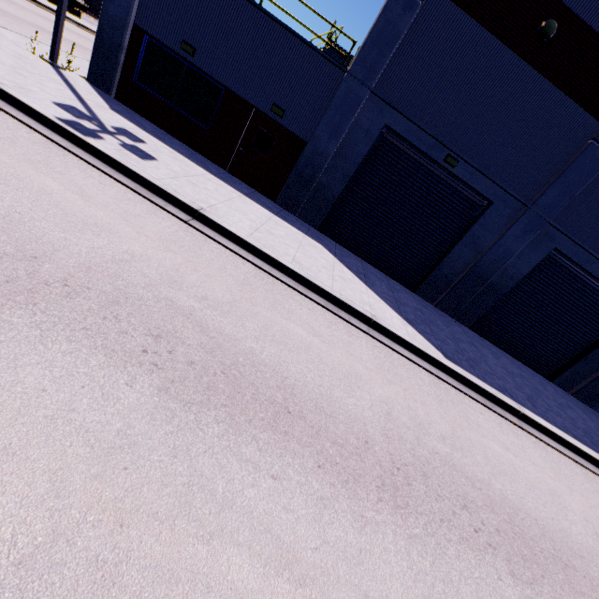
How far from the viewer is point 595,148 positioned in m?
9.89

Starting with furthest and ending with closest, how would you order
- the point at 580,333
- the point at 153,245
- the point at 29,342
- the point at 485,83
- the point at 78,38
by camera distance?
1. the point at 78,38
2. the point at 580,333
3. the point at 485,83
4. the point at 153,245
5. the point at 29,342

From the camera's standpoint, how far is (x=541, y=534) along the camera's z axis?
16.0 feet

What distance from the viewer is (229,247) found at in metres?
6.86

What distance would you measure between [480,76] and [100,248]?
12057mm

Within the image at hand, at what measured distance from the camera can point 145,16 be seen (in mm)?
10039

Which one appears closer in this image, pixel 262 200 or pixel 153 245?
pixel 153 245

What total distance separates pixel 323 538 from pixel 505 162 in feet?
41.3

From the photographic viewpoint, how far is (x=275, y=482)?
10.2ft

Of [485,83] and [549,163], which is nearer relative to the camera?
[485,83]

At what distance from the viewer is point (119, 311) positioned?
3.77 meters

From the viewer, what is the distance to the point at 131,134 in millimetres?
8805

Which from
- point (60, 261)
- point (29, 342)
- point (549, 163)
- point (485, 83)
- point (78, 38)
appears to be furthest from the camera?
point (78, 38)

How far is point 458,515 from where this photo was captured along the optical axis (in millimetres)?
4184

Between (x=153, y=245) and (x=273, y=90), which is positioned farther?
(x=273, y=90)

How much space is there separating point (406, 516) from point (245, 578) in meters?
2.24

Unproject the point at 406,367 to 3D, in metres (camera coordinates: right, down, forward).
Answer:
(2.55, 1.61, 7.12)

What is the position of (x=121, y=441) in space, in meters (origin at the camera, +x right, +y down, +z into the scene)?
(-1.57, 1.25, 2.64)

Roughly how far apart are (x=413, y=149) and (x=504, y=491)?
1069 centimetres

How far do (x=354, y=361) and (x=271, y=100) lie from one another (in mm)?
9717

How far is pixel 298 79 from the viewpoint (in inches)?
404

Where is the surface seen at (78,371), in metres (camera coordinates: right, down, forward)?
(-2.15, 0.70, 2.91)

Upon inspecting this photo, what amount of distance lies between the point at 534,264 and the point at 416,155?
6.40 metres
